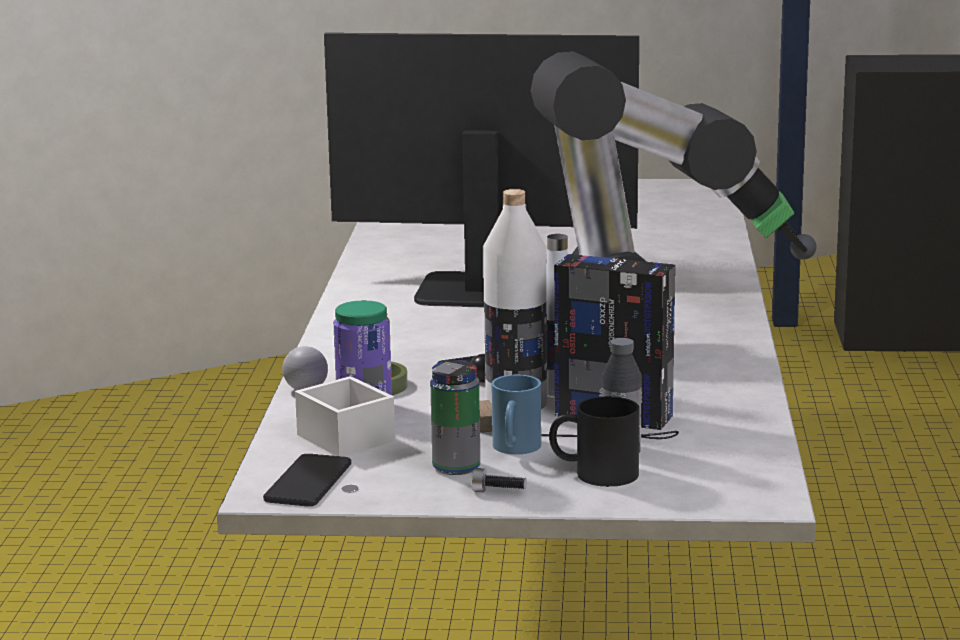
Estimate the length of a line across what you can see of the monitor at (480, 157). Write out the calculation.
True size ≈ 44.4 cm
Edge pixels: (479, 306), (482, 34)
Size in the image = √((482 - 479)² + (306 - 34)²) = 272 px
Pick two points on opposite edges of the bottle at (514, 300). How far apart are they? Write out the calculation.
True size ≈ 26.0 cm
Edge pixels: (513, 189), (516, 374)
Size in the image = √((516 - 513)² + (374 - 189)²) = 185 px
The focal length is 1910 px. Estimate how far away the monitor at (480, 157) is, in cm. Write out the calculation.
Distance from the camera = focal length × true size / size in the image = 1910 × 44.4 / 272 = 311.8 cm
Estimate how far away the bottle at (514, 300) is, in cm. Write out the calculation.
Distance from the camera = focal length × true size / size in the image = 1910 × 26.0 / 185 = 268.4 cm
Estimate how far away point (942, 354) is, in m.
5.377
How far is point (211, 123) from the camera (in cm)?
517.3
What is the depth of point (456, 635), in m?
3.839
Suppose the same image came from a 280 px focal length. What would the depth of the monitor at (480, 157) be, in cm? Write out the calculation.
Distance from the camera = focal length × true size / size in the image = 280 × 44.4 / 272 = 45.7 cm
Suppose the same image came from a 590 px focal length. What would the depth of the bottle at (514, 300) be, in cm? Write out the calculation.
Distance from the camera = focal length × true size / size in the image = 590 × 26.0 / 185 = 82.9 cm
